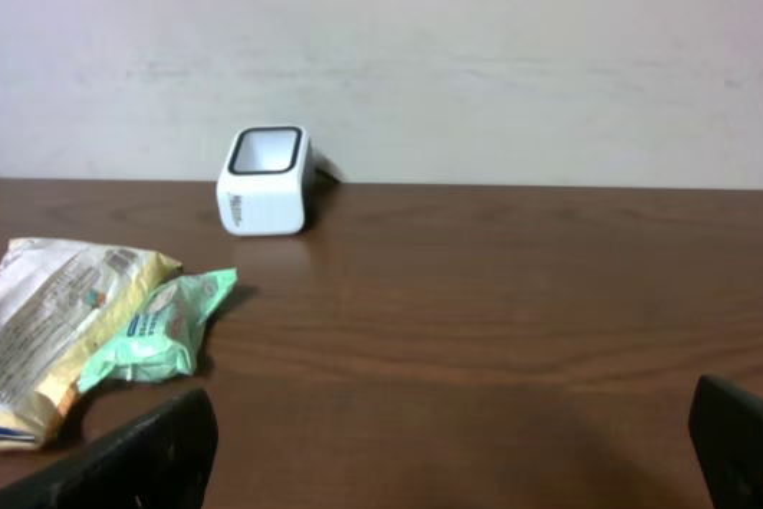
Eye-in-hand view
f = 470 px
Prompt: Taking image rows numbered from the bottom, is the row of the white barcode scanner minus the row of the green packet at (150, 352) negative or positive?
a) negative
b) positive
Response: b) positive

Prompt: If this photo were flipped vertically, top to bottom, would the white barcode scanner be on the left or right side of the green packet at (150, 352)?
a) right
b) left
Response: a) right

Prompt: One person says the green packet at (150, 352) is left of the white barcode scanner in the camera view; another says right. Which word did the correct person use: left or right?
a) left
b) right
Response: a) left

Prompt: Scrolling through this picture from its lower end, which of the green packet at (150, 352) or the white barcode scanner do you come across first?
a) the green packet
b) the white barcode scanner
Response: a) the green packet

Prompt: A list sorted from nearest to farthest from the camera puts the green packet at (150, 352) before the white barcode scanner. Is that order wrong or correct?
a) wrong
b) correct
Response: b) correct

